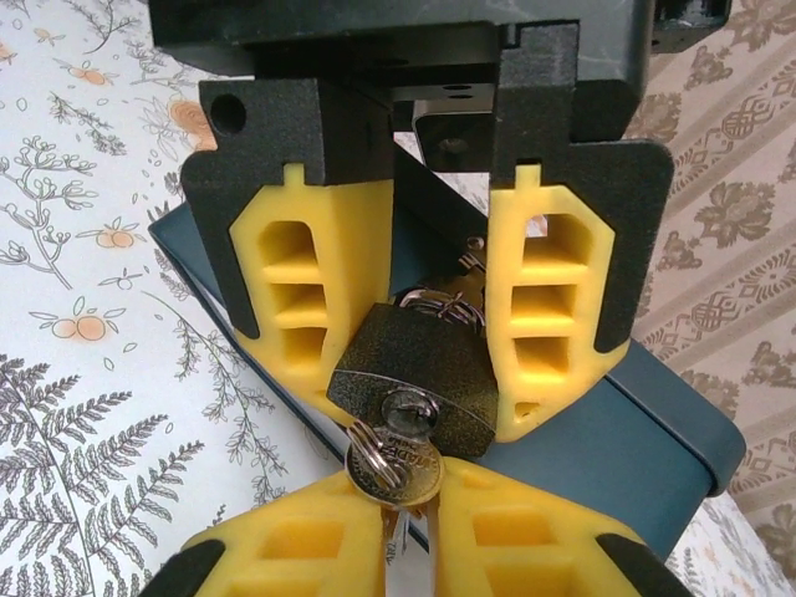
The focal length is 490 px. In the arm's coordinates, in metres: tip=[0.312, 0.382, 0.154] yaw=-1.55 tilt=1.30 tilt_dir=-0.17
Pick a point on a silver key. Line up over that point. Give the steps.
Silver key: pixel (396, 470)
Spot straight below the gripper: (407, 483)
Offset right in the picture: about -0.009 m
Offset up in the picture: about -0.005 m (as if seen from straight overhead; perspective puts the point's pixel above the landing spot)
Picture right, in the arm's axes = (cos(yaw), sin(yaw)) = (cos(-1.55), sin(-1.55)) = (0.021, -1.000)
Picture up, in the arm's axes = (-sin(yaw), cos(yaw)) = (1.000, 0.021)
Move = offset right * picture right + offset up * picture up = -0.009 * (0.021, -1.000) + (-0.005) * (1.000, 0.021) = (-0.005, 0.009) m
Target = tip + move = (0.312, 0.382) + (-0.005, 0.009) = (0.307, 0.391) m
Length of the move = sqrt((-0.005)^2 + 0.009^2) = 0.010 m
Lined up to begin with (within 0.02 m)? 0.010 < 0.02, so yes
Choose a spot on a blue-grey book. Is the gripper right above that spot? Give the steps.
Blue-grey book: pixel (622, 429)
Spot straight below the gripper: (407, 483)
Offset right in the picture: about 0.057 m
Offset up in the picture: about 0.022 m
Picture right, in the arm's axes = (cos(yaw), sin(yaw)) = (cos(-1.55), sin(-1.55)) = (0.021, -1.000)
Picture up, in the arm's axes = (-sin(yaw), cos(yaw)) = (1.000, 0.021)
Move = offset right * picture right + offset up * picture up = 0.057 * (0.021, -1.000) + 0.022 * (1.000, 0.021) = (0.023, -0.057) m
Target = tip + move = (0.312, 0.382) + (0.023, -0.057) = (0.335, 0.325) m
Length of the move = sqrt(0.023^2 + (-0.057)^2) = 0.061 m
Lined up (within 0.02 m)? 0.061 >= 0.02, so no
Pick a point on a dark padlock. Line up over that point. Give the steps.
Dark padlock: pixel (411, 387)
Spot straight below the gripper: (407, 483)
Offset right in the picture: about -0.010 m
Offset up in the picture: about 0.008 m
Picture right, in the arm's axes = (cos(yaw), sin(yaw)) = (cos(-1.55), sin(-1.55)) = (0.021, -1.000)
Picture up, in the arm's axes = (-sin(yaw), cos(yaw)) = (1.000, 0.021)
Move = offset right * picture right + offset up * picture up = -0.010 * (0.021, -1.000) + 0.008 * (1.000, 0.021) = (0.008, 0.010) m
Target = tip + move = (0.312, 0.382) + (0.008, 0.010) = (0.320, 0.392) m
Length of the move = sqrt(0.008^2 + 0.010^2) = 0.013 m
Lined up to begin with (within 0.02 m)? 0.013 < 0.02, so yes
